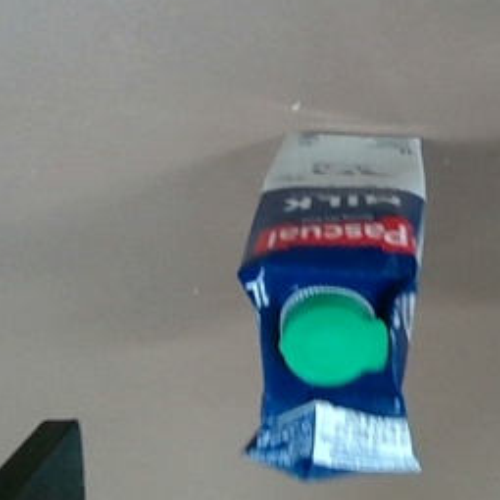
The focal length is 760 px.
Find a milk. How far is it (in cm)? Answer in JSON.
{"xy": [336, 308], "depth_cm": 25.1}
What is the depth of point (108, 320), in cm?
47.1
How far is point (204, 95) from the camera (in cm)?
42.6
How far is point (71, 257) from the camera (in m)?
0.458
